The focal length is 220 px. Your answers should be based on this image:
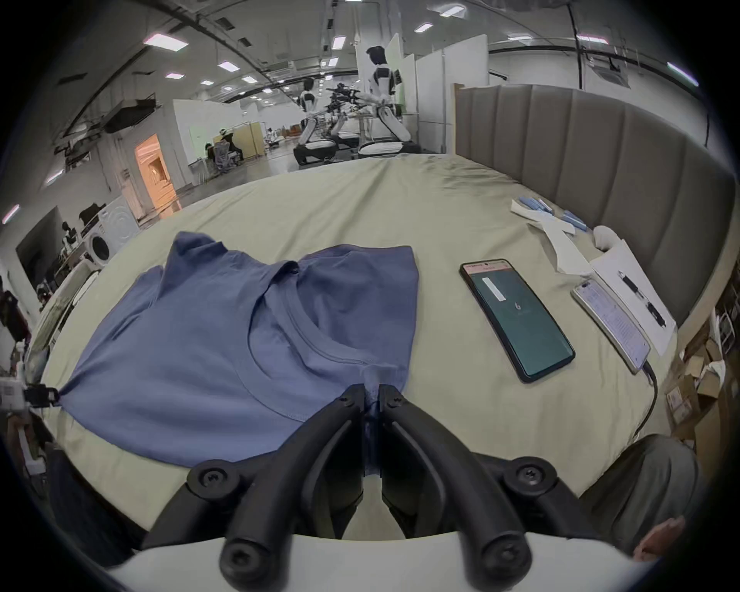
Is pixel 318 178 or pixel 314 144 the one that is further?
pixel 314 144

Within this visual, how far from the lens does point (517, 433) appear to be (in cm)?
12.3

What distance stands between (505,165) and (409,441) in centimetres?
85.6

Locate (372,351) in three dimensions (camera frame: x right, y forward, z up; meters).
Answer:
(0.002, 0.175, -0.045)

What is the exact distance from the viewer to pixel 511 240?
0.303 meters

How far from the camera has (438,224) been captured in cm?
35.0

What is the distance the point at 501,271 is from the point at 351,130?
217.88 inches

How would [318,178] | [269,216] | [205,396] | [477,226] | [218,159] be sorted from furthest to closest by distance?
[218,159] > [318,178] > [269,216] > [477,226] > [205,396]

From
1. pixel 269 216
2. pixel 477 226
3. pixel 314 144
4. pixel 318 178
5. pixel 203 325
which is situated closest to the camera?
pixel 203 325

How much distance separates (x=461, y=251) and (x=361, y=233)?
0.157 meters

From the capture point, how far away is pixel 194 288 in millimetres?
265

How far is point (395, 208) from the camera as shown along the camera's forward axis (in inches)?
16.03

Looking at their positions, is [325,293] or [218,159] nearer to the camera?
[325,293]

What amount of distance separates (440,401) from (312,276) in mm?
181

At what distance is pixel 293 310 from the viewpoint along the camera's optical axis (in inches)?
7.81

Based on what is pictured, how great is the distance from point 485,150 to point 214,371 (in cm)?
99.9

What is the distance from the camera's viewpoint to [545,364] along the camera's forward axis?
156mm

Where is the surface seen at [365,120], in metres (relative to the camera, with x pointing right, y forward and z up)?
(-0.086, 3.024, 3.070)

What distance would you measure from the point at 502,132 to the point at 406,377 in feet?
2.775

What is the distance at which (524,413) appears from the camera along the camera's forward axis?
133 mm

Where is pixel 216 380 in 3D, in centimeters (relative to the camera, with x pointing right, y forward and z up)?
(-12.8, 14.5, -7.0)

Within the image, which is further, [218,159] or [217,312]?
[218,159]

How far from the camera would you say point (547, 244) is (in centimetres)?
28.8
